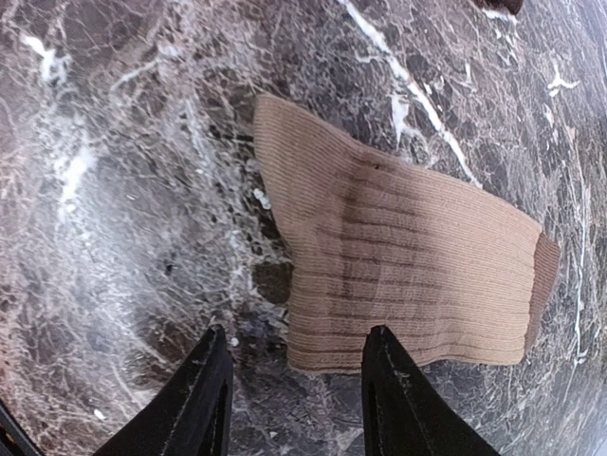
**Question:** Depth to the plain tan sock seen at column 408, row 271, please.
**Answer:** 0.114m

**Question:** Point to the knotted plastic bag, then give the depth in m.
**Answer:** knotted plastic bag not found

